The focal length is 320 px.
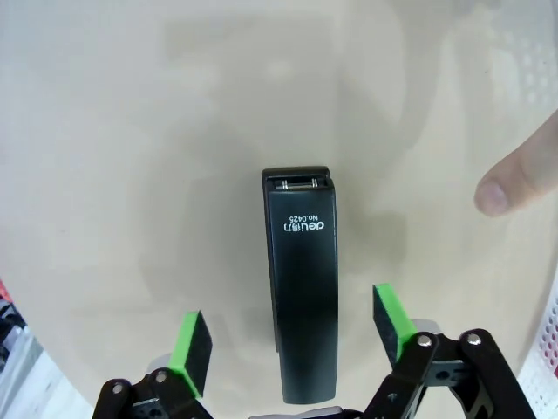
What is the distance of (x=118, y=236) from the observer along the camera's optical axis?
0.531 ft

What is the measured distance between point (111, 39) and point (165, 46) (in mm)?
30

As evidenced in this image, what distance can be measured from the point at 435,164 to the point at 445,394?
0.767 ft

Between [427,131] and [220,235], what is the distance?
122mm

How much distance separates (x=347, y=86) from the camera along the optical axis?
139mm

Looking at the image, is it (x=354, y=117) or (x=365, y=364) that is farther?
(x=365, y=364)

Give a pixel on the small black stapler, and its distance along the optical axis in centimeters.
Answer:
(302,288), 12.9 centimeters

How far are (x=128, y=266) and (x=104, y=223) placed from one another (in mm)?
30

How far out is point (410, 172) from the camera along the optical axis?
6.18 inches

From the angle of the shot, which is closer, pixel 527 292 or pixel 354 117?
pixel 354 117

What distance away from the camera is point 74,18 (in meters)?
0.12

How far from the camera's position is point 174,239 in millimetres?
164

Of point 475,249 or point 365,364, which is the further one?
point 365,364

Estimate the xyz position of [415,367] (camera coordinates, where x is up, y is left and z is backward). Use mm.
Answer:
(-47, -42, -84)

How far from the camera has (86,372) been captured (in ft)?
0.68

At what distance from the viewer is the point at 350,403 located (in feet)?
0.76

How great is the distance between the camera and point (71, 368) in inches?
8.10

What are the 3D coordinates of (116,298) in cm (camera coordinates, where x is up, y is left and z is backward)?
(-5.3, 10.4, -17.8)
